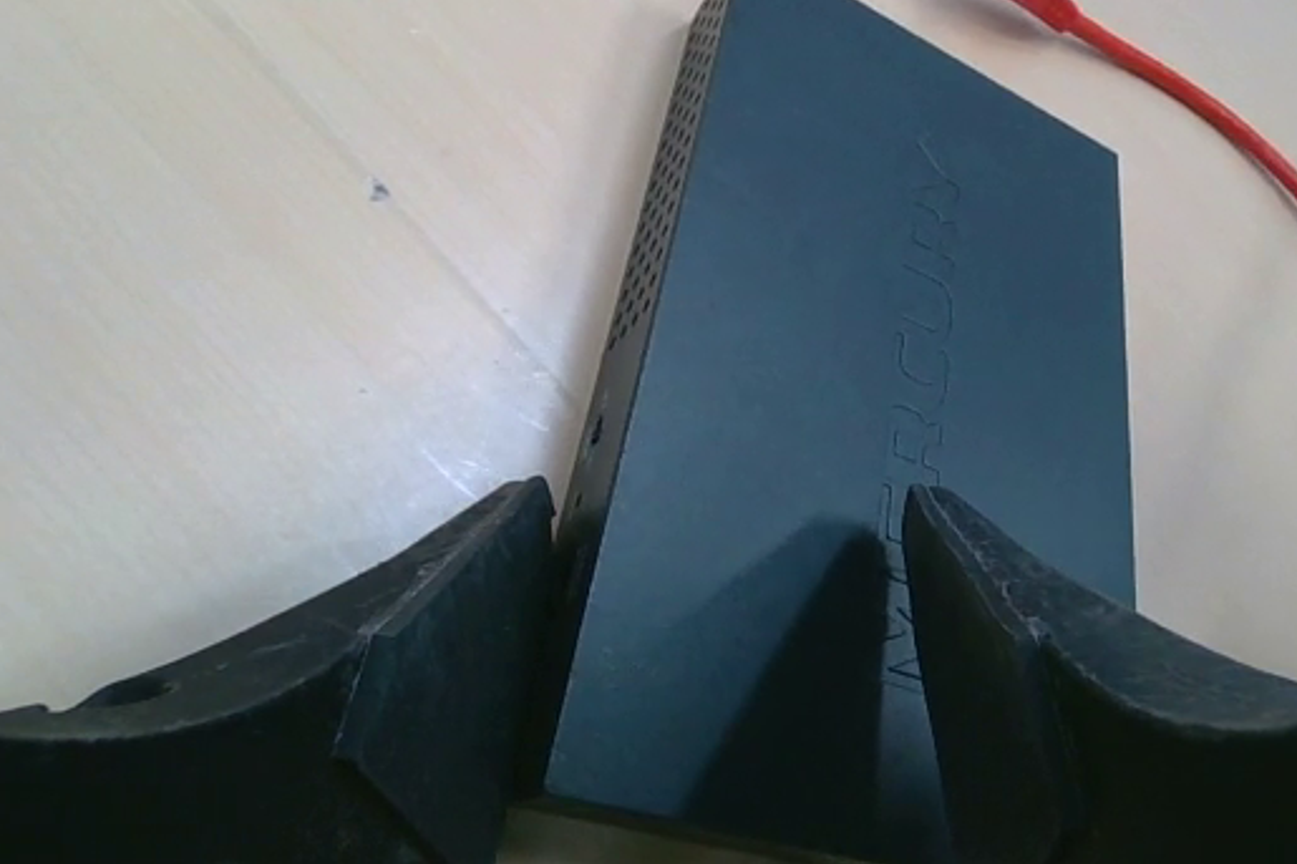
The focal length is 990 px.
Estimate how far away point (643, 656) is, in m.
0.126
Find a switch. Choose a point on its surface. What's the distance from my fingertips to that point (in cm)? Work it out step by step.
Where the fingertips would meet: at (728, 502), depth ≈ 14.9 cm
Switch: at (885, 306), depth ≈ 17.0 cm
Ahead = object depth − fingertip depth = 17.0 − 14.9 = 2.1 cm
Right of the fingertips ≈ 2.6 cm
Down from the fingertips ≈ -3.1 cm
Total distance = √(ahead² + right² + down²) = √(2.1² + 2.6² + (-3.1)²) = 4.6 cm
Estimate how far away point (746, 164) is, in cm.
16.6
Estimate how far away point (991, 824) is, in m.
0.095
